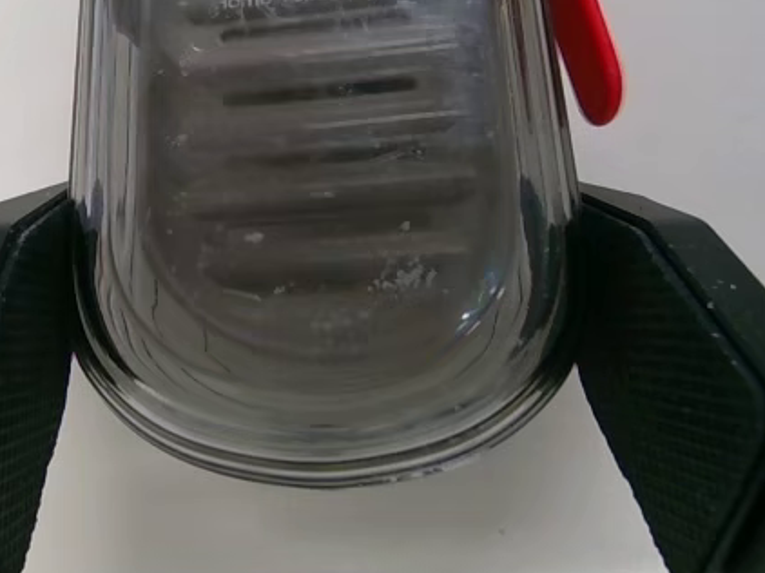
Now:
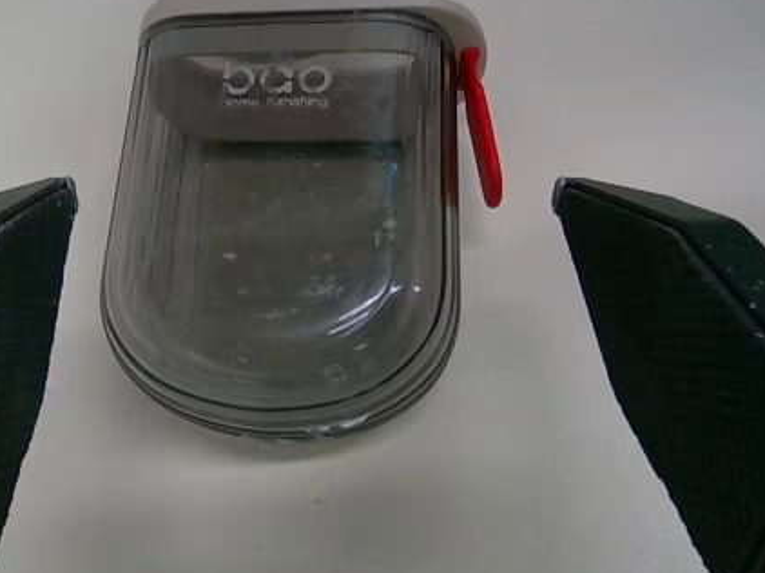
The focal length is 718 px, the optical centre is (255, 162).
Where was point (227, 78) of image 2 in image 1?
moved
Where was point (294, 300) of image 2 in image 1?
moved
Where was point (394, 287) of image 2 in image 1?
moved
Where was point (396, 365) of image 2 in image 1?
moved
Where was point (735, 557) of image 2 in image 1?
on the gripper
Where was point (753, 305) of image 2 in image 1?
on the gripper
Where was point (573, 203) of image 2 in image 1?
on the gripper
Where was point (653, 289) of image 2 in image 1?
on the gripper
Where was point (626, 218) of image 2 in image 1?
on the gripper
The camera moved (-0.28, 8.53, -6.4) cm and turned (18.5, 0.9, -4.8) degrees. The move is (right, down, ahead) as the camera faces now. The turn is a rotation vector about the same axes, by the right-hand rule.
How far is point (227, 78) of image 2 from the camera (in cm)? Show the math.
In image 1: it moved, so can't triangulate
Estimated depth ≈ 13.2 cm
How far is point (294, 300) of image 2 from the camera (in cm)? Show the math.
In image 1: it moved, so can't triangulate
Estimated depth ≈ 11.7 cm
